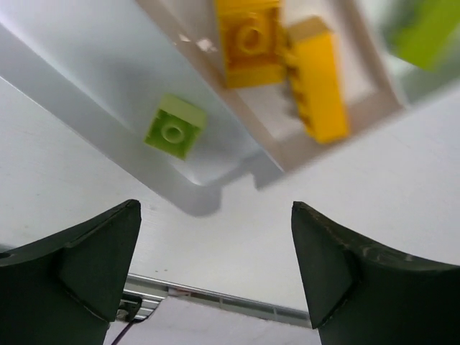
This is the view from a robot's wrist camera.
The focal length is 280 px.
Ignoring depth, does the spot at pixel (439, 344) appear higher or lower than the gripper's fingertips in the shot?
In the shot, the spot at pixel (439, 344) appears lower than the gripper's fingertips.
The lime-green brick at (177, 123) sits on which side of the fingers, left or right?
Should be left.
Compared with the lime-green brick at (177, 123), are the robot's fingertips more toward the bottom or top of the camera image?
The robot's fingertips are closer to the bottom edge than the lime-green brick at (177, 123).
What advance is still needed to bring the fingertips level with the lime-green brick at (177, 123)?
Approx. 0.062 metres.
